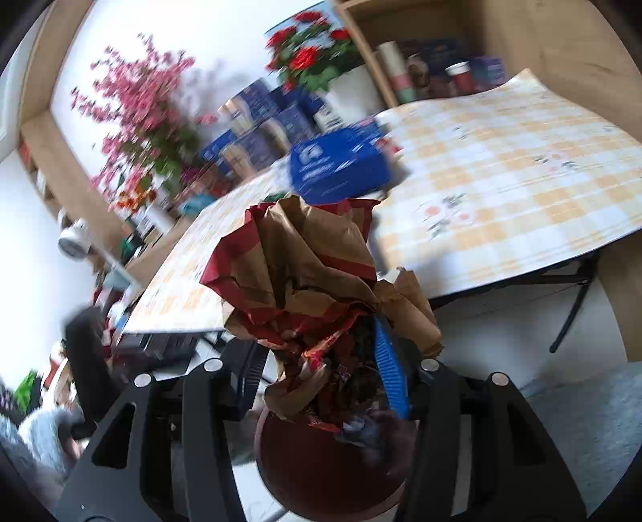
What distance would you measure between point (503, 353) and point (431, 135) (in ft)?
1.804

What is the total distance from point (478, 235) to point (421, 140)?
0.269m

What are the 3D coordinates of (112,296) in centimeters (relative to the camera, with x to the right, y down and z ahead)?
(-159.3, 29.7, 136.9)

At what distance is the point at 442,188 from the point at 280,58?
56.7 cm

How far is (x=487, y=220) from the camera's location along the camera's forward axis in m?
0.196

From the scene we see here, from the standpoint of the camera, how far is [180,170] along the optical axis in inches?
41.21

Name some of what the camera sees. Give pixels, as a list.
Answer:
- bin (321,478)
- wooden shelf (428,21)

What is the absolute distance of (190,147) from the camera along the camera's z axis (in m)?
1.072

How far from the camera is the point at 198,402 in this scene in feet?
0.180

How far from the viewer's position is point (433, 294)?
179mm

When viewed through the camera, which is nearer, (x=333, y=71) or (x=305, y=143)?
(x=305, y=143)

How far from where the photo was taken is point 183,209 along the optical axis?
3.049ft

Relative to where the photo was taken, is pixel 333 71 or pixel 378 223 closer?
pixel 378 223

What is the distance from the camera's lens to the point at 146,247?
137.7 cm

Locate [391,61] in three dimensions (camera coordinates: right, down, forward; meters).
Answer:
(0.184, -0.520, 0.484)

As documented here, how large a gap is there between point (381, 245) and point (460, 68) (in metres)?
0.631

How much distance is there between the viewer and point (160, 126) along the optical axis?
85.2cm

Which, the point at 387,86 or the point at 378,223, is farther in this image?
the point at 387,86
